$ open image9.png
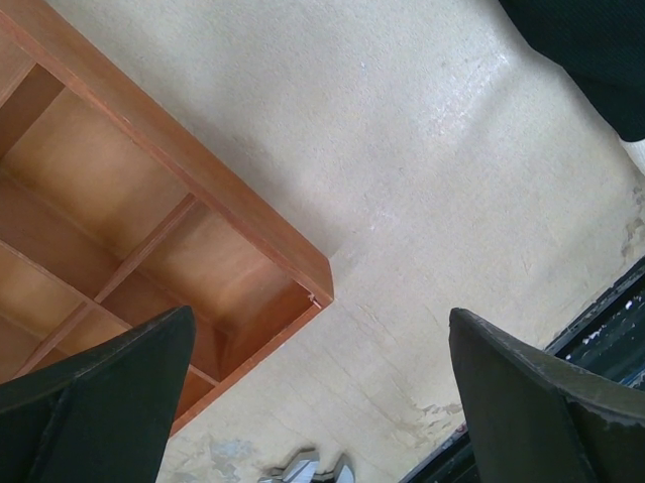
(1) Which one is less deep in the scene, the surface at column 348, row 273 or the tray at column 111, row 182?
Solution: the tray at column 111, row 182
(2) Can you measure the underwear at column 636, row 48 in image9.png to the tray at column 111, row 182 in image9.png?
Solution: 28.5 cm
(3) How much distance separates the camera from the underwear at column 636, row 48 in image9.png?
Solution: 21.0 cm
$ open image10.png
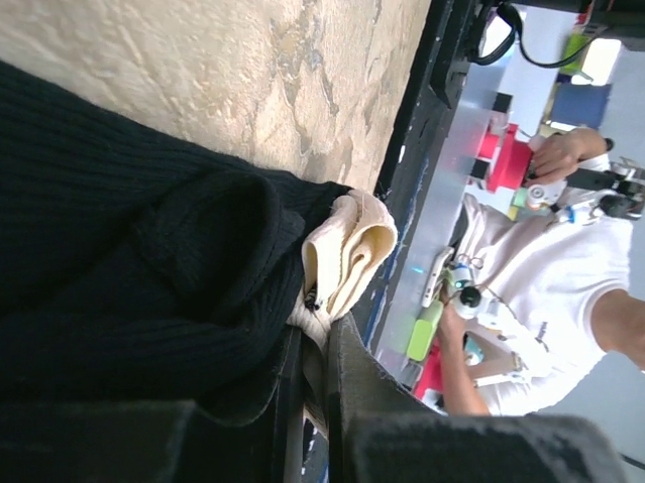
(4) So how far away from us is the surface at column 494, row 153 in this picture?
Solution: 79.7 cm
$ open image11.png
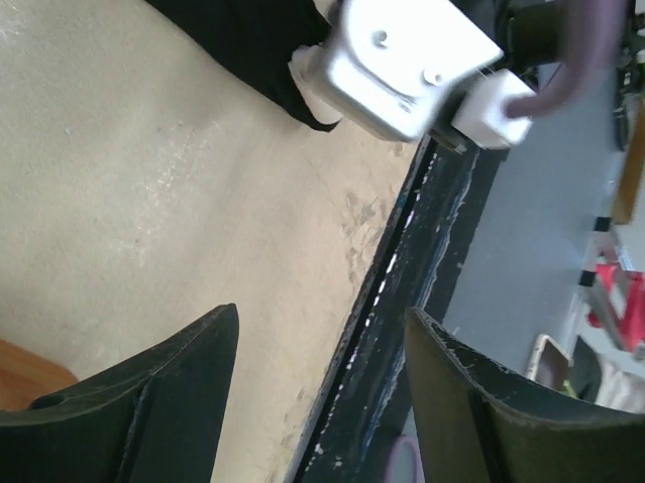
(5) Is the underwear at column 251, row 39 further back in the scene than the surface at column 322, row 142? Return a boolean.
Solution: false
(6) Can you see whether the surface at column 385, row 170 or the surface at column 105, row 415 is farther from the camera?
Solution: the surface at column 385, row 170
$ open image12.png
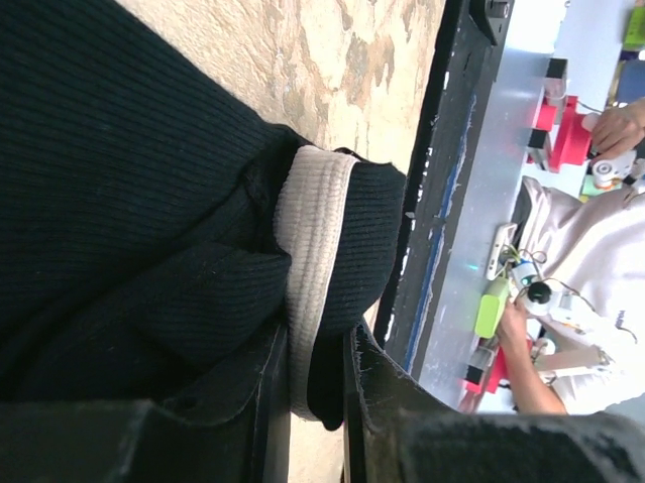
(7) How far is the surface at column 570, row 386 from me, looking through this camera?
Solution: 94.8 cm
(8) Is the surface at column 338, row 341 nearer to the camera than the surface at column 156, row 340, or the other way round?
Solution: the surface at column 156, row 340
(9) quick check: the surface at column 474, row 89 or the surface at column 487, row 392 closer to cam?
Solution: the surface at column 474, row 89
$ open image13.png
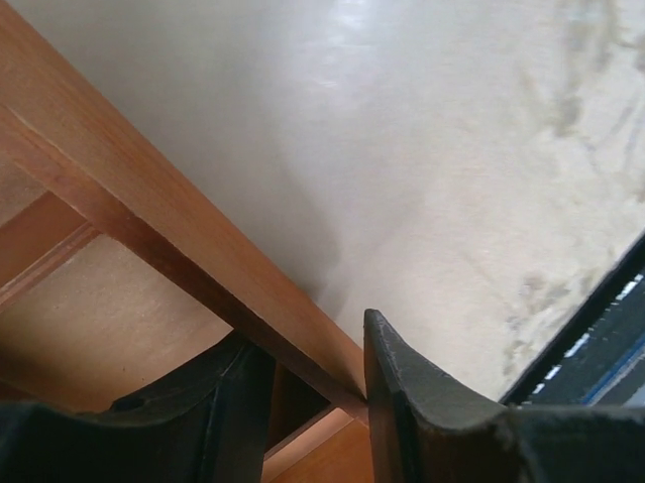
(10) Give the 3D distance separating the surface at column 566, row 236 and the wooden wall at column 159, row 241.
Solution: 19.1 cm
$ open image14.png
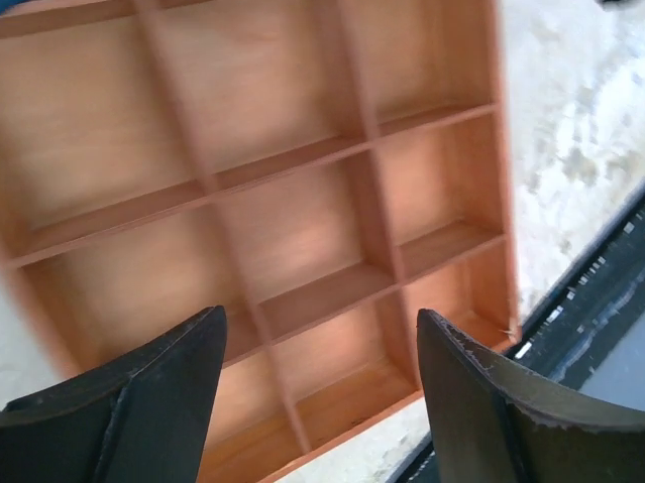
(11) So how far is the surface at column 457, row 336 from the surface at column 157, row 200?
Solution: 16.0 cm
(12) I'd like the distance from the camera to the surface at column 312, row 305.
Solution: 26.1 cm
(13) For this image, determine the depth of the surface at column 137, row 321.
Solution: 24.6 cm
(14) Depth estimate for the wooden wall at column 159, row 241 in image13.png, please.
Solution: 8.3 cm
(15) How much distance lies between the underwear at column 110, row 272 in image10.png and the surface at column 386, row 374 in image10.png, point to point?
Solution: 5.5 cm
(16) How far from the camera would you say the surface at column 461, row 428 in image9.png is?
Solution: 36.1 cm
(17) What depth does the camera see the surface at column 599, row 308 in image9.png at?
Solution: 31.5 cm
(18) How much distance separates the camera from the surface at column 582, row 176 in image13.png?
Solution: 18.6 cm
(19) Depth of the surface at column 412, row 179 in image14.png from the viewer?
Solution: 29.4 cm
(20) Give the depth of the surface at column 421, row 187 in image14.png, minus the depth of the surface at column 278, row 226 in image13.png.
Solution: 15.1 cm
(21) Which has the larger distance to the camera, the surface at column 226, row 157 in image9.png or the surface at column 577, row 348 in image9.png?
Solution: the surface at column 577, row 348 in image9.png
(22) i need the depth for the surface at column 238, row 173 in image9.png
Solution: 25.4 cm
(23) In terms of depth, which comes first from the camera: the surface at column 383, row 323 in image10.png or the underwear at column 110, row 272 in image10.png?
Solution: the underwear at column 110, row 272 in image10.png
